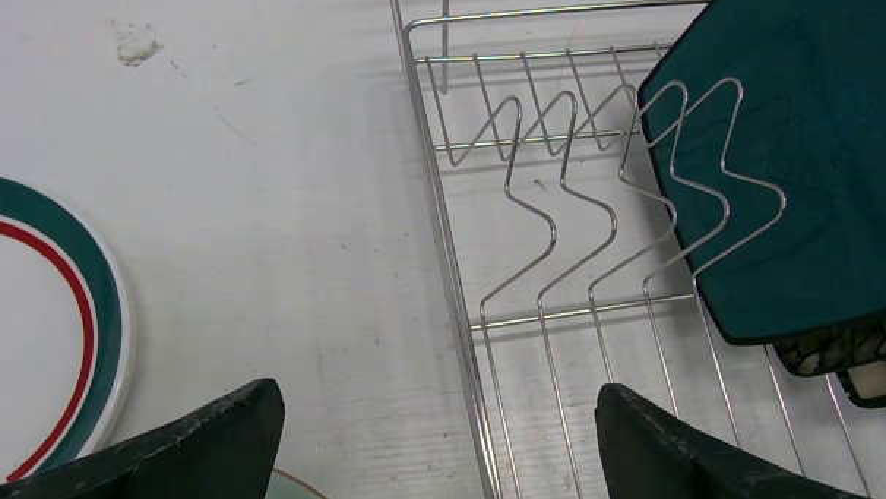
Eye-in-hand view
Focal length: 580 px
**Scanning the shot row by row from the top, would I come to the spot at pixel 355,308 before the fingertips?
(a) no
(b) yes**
b

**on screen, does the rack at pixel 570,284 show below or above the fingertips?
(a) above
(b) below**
a

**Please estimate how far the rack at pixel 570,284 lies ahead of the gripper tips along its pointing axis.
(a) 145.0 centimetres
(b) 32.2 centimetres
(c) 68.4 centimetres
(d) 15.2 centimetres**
d

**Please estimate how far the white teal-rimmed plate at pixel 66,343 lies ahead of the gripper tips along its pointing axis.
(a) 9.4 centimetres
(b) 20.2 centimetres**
a

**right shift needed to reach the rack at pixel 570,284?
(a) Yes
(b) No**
a

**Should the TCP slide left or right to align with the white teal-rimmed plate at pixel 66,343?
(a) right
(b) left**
b

